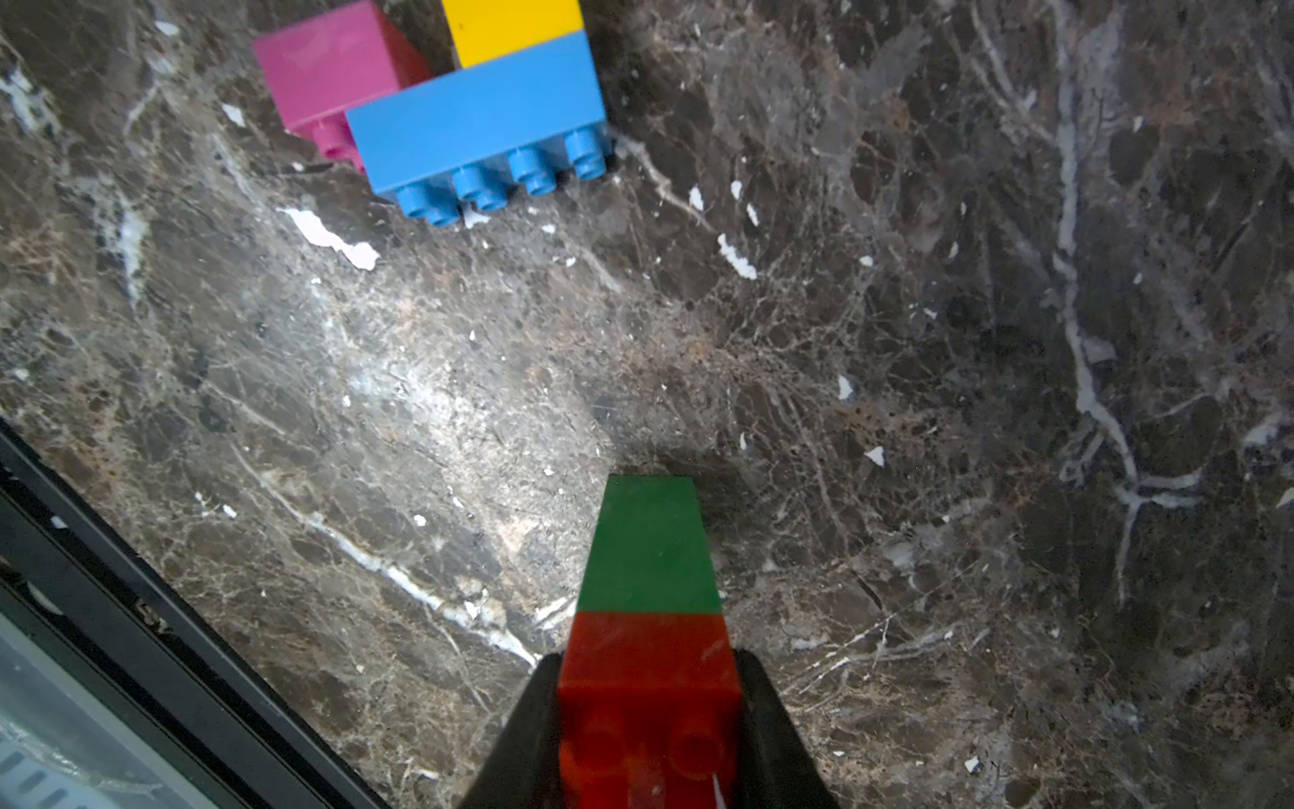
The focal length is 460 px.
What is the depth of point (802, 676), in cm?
19.1
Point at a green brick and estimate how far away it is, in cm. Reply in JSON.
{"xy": [649, 571], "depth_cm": 11.0}
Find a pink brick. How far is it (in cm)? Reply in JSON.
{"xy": [339, 60], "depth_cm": 11.3}
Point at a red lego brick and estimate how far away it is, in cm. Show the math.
Position in the image: (649, 686)
Endpoints: (561, 710), (739, 710)
Span in the image = 739 - 561 = 178 px
Physical span ≈ 3.0 cm
Depth = focal length × physical span / span in the image = 460 × 3.0 / 178 = 7.8 cm
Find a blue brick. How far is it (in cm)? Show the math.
Position in the image: (478, 133)
Endpoints: (369, 176), (602, 99)
Span in the image = √((602 - 369)² + (176 - 99)²) = 245 px
Physical span ≈ 6.3 cm
Depth = focal length × physical span / span in the image = 460 × 6.3 / 245 = 11.8 cm
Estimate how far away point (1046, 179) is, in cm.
14.8
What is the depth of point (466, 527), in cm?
17.3
